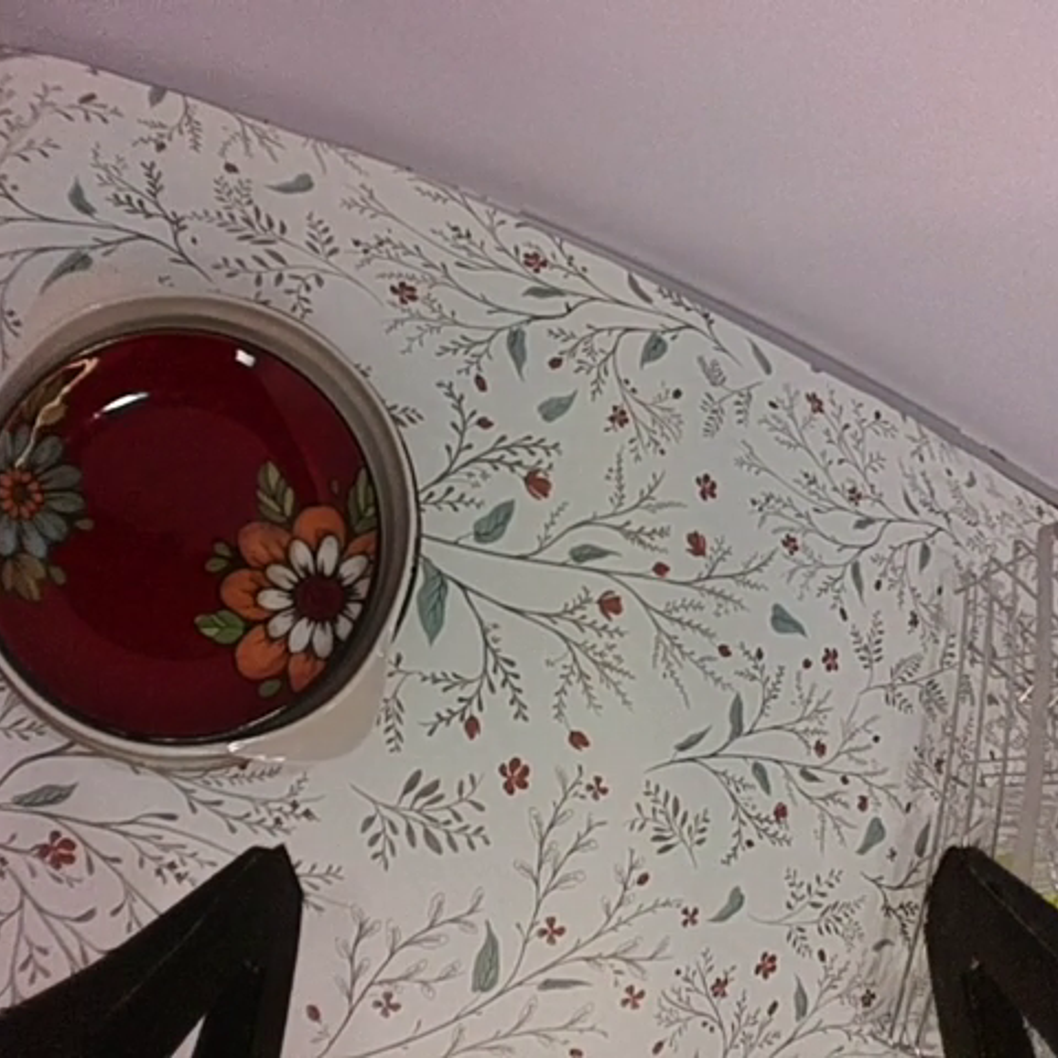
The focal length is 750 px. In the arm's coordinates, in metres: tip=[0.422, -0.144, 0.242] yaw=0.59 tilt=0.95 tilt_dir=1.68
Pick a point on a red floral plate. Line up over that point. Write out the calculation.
Red floral plate: at (179, 538)
Where the gripper would land: (303, 813)
Offset right in the picture: about -0.065 m
Offset up in the picture: about 0.097 m
Picture right, in the arm's axes = (cos(yaw), sin(yaw)) = (cos(0.59), sin(0.59)) = (0.831, 0.556)
Picture up, in the arm's axes = (-sin(yaw), cos(yaw)) = (-0.556, 0.831)
Move = offset right * picture right + offset up * picture up = -0.065 * (0.831, 0.556) + 0.097 * (-0.556, 0.831) = (-0.108, 0.044) m
Goal = tip + move = (0.422, -0.144) + (-0.108, 0.044) = (0.314, -0.100) m
Distance to move = sqrt((-0.108)^2 + 0.044^2) = 0.117 m
Lined up before moving (within 0.02 m)? 0.117 >= 0.02, so no
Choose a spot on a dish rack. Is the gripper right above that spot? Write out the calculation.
Dish rack: at (1037, 781)
Where the gripper would land: (303, 813)
Offset right in the picture: about 0.386 m
Offset up in the picture: about 0.003 m
Picture right, in the arm's axes = (cos(yaw), sin(yaw)) = (cos(0.59), sin(0.59)) = (0.831, 0.556)
Picture up, in the arm's axes = (-sin(yaw), cos(yaw)) = (-0.556, 0.831)
Move = offset right * picture right + offset up * picture up = 0.386 * (0.831, 0.556) + 0.003 * (-0.556, 0.831) = (0.319, 0.217) m
Goal = tip + move = (0.422, -0.144) + (0.319, 0.217) = (0.741, 0.073) m
Distance to move = sqrt(0.319^2 + 0.217^2) = 0.386 m
Lined up (within 0.02 m)? 0.386 >= 0.02, so no
